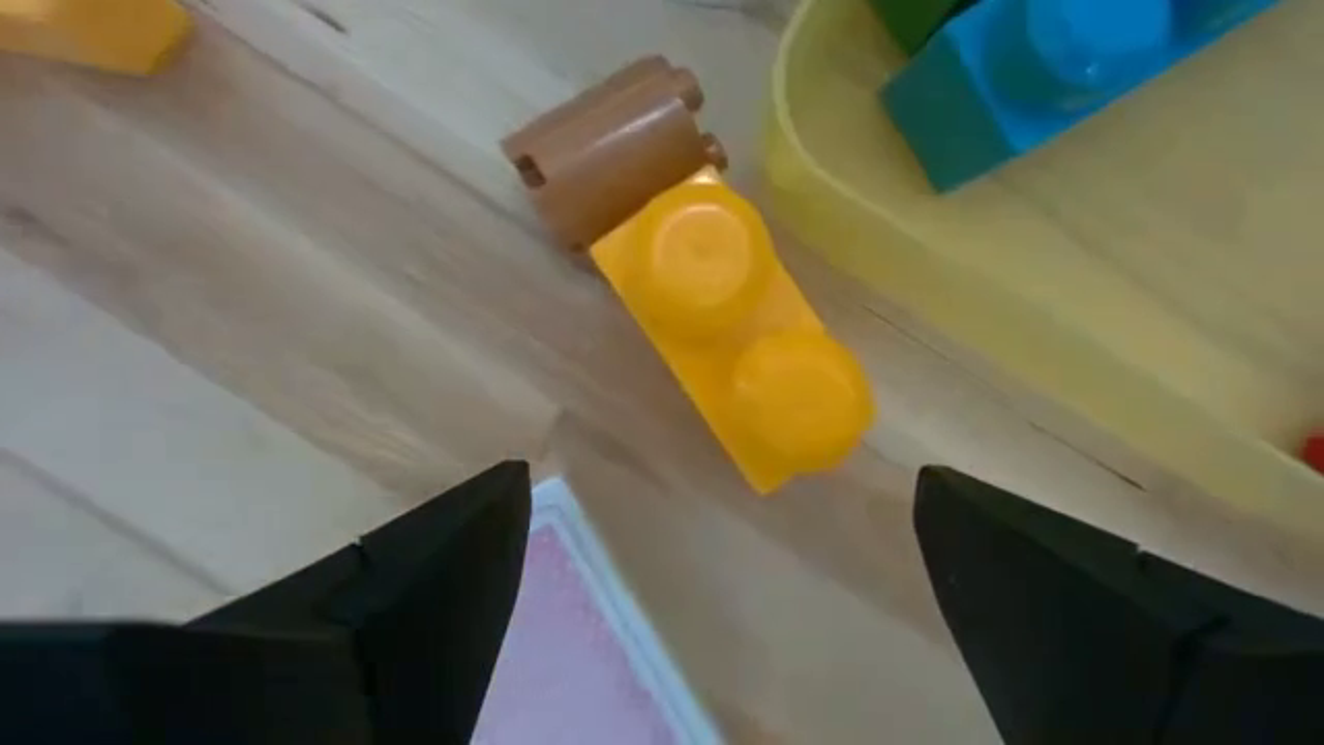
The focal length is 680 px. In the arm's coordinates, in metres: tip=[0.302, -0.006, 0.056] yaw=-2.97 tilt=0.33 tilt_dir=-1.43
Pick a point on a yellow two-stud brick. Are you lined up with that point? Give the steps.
Yellow two-stud brick: at (737, 340)
Where the gripper would land: (701, 439)
Gap right in the picture ≈ 0.003 m
Gap up in the picture ≈ 0.025 m
Picture right, in the arm's axes = (cos(yaw), sin(yaw)) = (cos(-2.97), sin(-2.97)) = (-0.985, -0.171)
Picture up, in the arm's axes = (-sin(yaw), cos(yaw)) = (0.171, -0.985)
Move = gap right × picture right + gap up × picture up = 0.003 × (-0.985, -0.171) + 0.025 × (0.171, -0.985) = (0.001, -0.025) m
Goal = tip + move = (0.302, -0.006) + (0.001, -0.025) = (0.303, -0.031) m
Distance to move = √(0.001² + (-0.025)²) = 0.025 m
Lined up (within 0.02 m)? 0.025 ≥ 0.02, so no
